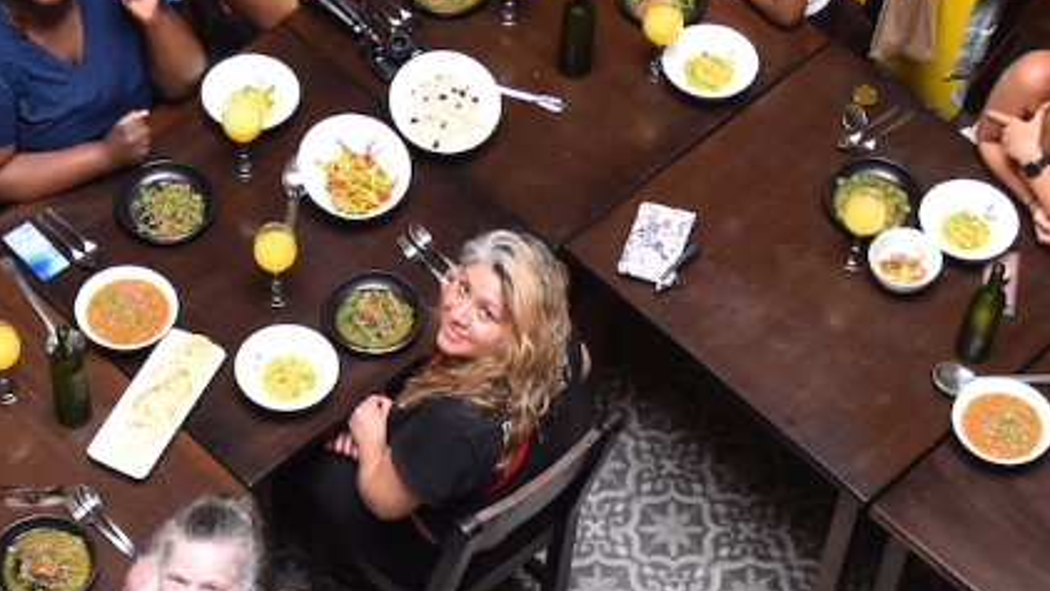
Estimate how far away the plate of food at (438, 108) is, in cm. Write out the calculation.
Edges: (386, 102), (503, 102)
True size ≈ 30.7 cm
Size in pixels = 503 - 386 = 117 px
Focal length ≈ 2120 px
Distance = focal length · true size / size in pixels = 2120 · 30.7 / 117 = 556.3 cm
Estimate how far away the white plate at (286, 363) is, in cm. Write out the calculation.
Edges: (234, 368), (339, 368)
True size ≈ 25.2 cm
Size in pixels = 339 - 234 = 105 px
Distance = focal length · true size / size in pixels = 2120 · 25.2 / 105 = 508.8 cm
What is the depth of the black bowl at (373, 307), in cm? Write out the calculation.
Edges: (321, 314), (424, 314)
True size ≈ 25.4 cm
Size in pixels = 424 - 321 = 103 px
Distance = focal length · true size / size in pixels = 2120 · 25.4 / 103 = 522.8 cm
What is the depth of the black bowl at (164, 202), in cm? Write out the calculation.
Edges: (113, 204), (216, 204)
True size ≈ 26.0 cm
Size in pixels = 216 - 113 = 103 px
Distance = focal length · true size / size in pixels = 2120 · 26.0 / 103 = 535.1 cm
